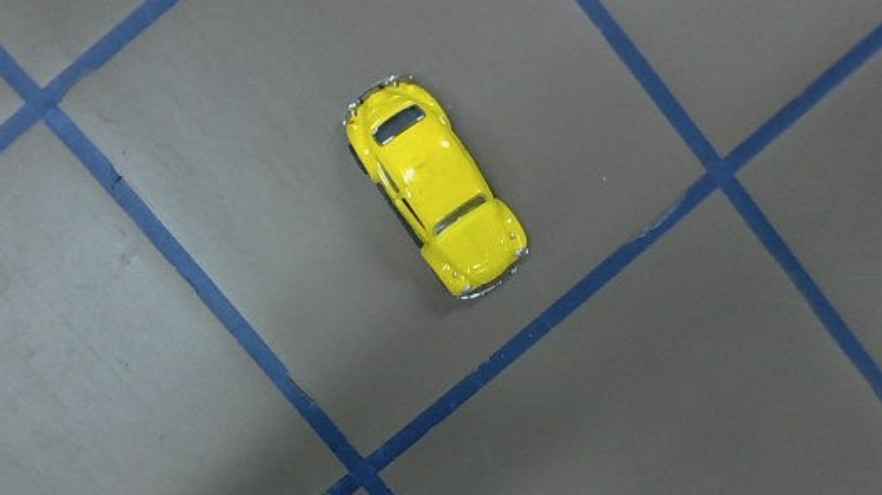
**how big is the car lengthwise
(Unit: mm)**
108

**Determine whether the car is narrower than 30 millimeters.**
no

